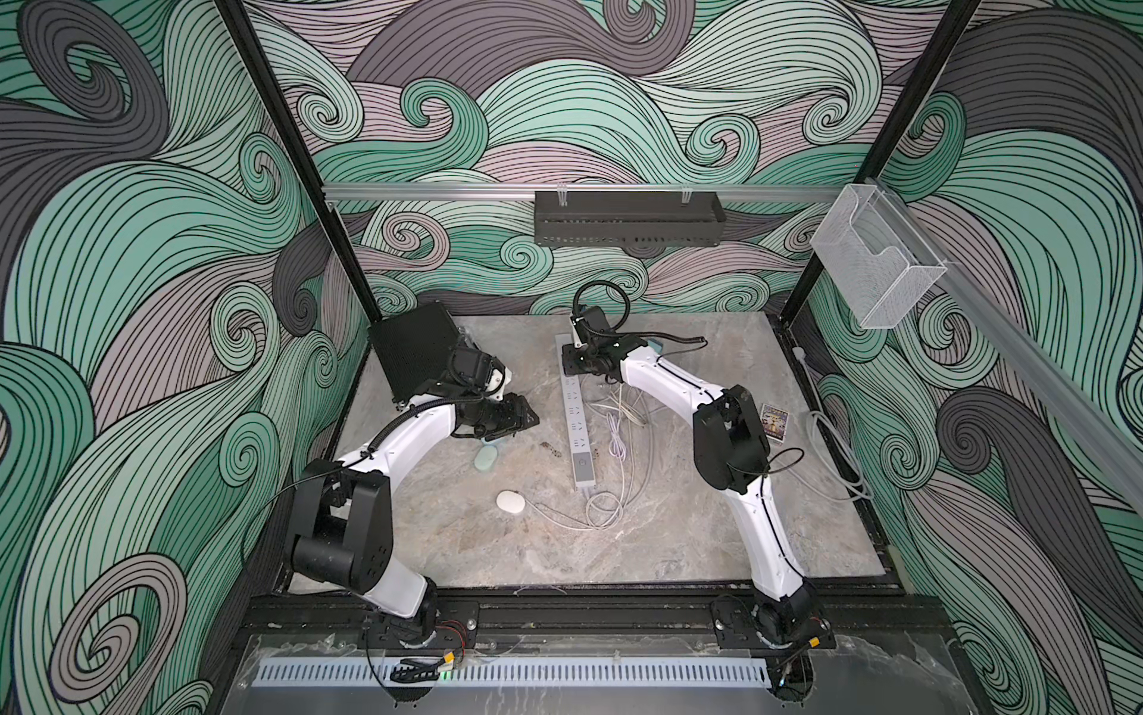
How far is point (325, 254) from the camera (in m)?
1.026
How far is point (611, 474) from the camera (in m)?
0.935
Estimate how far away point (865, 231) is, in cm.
95.6
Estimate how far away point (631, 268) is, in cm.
116.7
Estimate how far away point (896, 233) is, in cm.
84.0
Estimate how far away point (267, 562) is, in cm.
82.2
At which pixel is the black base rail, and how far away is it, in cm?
(805, 624), 69.0 cm
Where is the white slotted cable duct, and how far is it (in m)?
(271, 674), 0.707 m
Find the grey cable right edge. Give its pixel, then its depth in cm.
(837, 466), 96.1 cm
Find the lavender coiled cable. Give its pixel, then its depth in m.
(617, 445), 0.955 m
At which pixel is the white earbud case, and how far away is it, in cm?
(511, 501), 87.6 cm
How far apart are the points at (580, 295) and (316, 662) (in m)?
0.769
